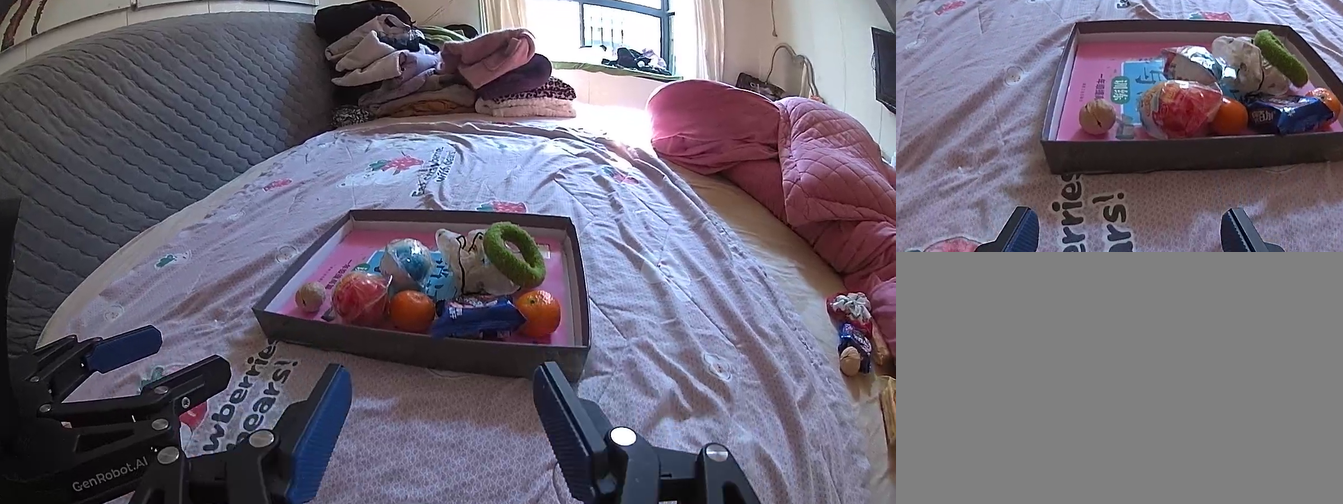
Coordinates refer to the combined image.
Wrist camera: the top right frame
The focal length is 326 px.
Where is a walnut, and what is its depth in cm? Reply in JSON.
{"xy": [1097, 117], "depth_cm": 27.2}
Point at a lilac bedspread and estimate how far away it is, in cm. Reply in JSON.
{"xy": [927, 135], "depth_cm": 28.1}
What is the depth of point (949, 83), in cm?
34.8
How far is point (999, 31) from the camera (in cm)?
44.8
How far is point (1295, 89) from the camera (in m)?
0.33
